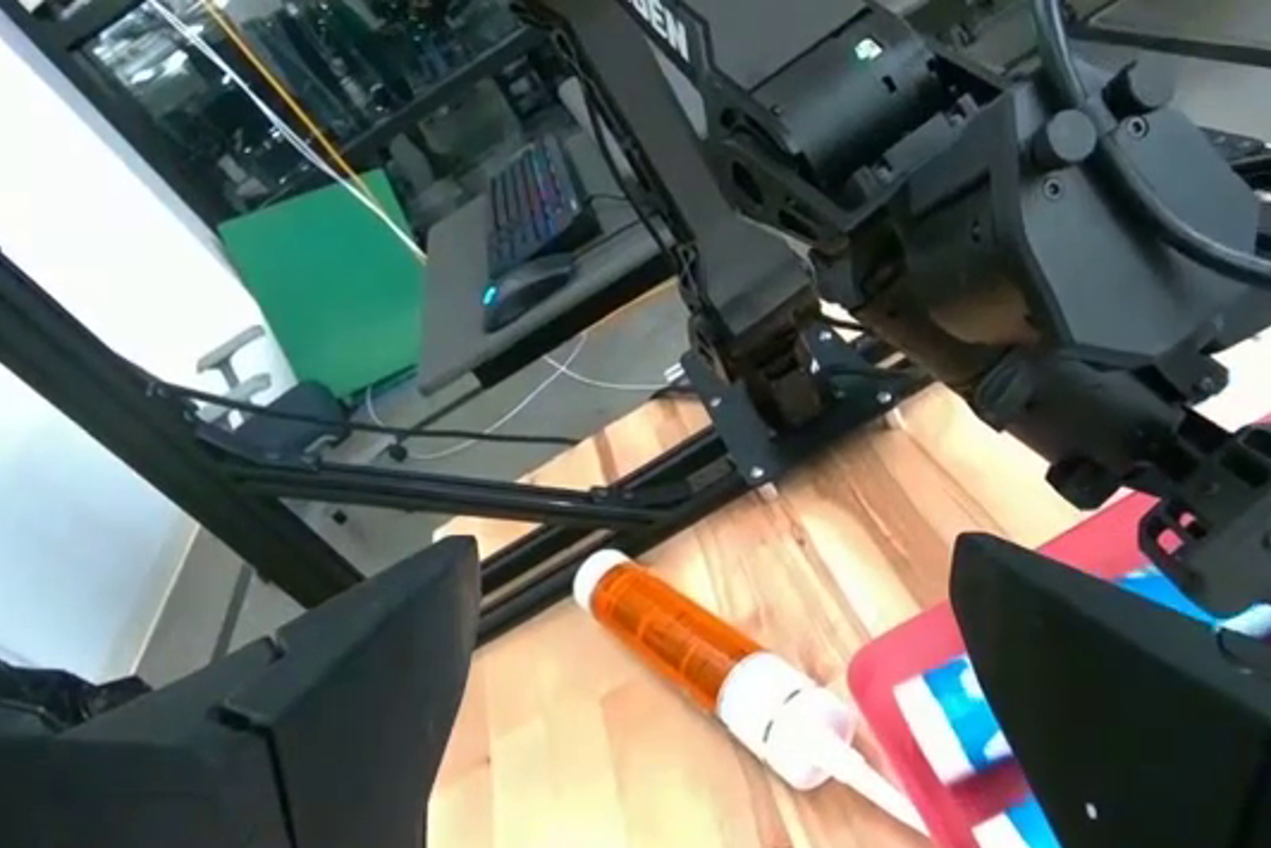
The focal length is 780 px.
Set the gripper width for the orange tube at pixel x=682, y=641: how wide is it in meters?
0.049 m.
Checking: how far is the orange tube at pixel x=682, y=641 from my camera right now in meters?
0.460 m.
